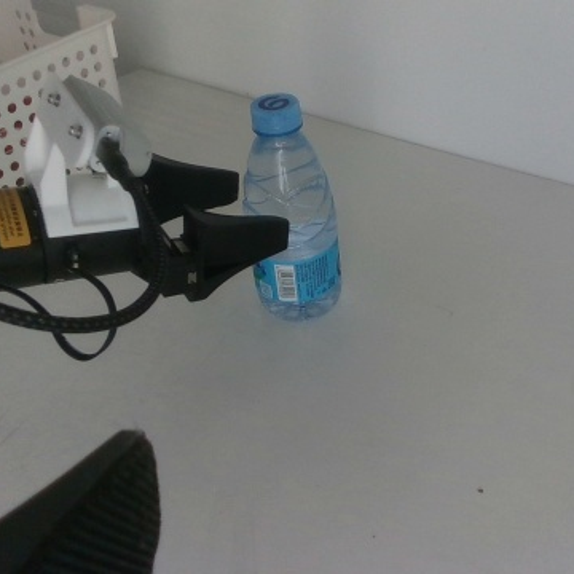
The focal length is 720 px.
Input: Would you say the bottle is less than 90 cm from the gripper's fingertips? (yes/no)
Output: yes
